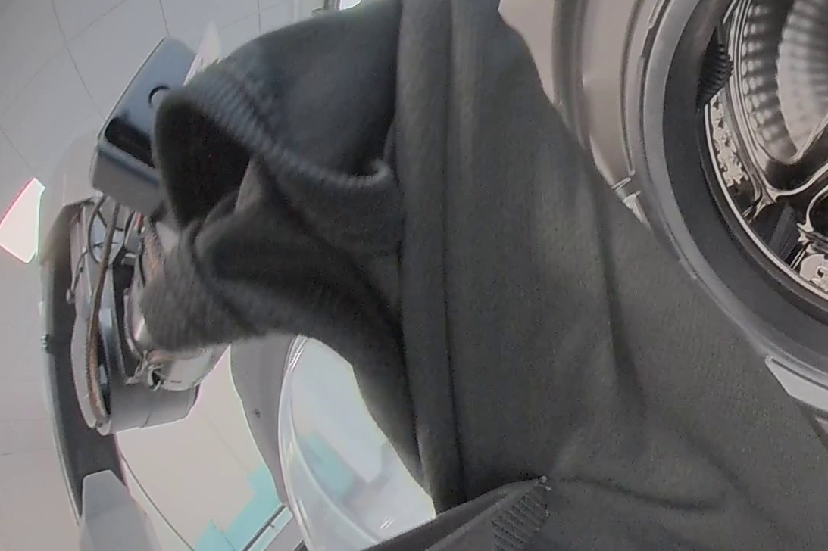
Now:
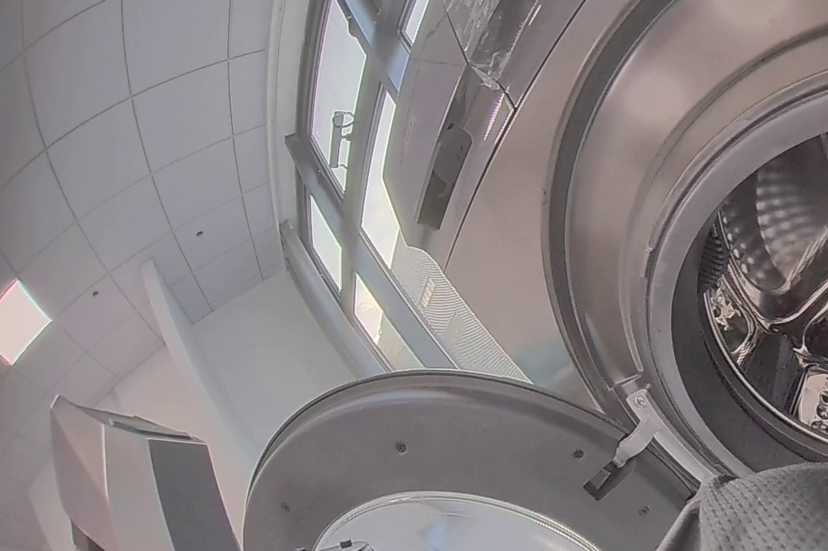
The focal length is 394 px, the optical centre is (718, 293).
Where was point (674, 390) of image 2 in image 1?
[659, 190]
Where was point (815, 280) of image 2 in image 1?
[826, 151]
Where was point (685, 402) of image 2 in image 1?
[669, 204]
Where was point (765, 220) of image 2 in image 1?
[784, 80]
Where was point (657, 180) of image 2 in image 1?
out of view
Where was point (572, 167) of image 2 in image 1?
out of view
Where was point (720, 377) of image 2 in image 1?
[714, 207]
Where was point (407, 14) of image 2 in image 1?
out of view
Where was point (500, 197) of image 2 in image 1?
out of view
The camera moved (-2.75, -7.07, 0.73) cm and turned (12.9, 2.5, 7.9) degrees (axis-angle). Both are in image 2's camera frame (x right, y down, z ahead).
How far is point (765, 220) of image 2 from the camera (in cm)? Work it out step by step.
Match in image 1: (784, 80)
Lens distortion: too large to triangulate
Estimated depth ~ 50.6 cm
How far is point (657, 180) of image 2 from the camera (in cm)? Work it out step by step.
Match in image 1: out of view, so can't triangulate
Estimated depth ~ 19.9 cm
